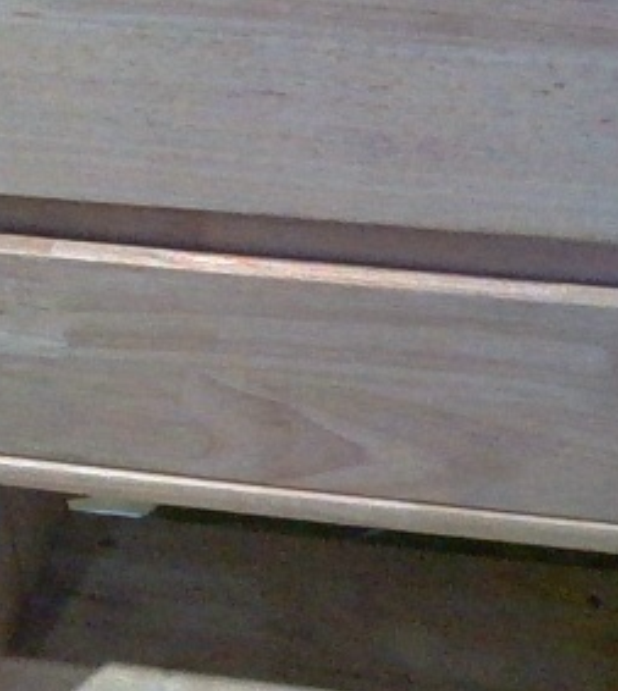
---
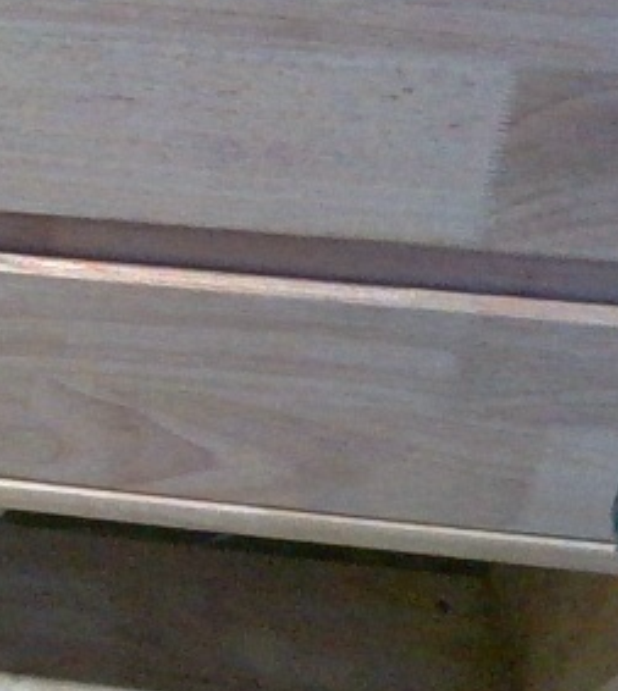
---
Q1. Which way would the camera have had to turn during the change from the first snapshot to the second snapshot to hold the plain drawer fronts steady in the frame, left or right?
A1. Left.

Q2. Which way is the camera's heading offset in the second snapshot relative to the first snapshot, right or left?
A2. Right.

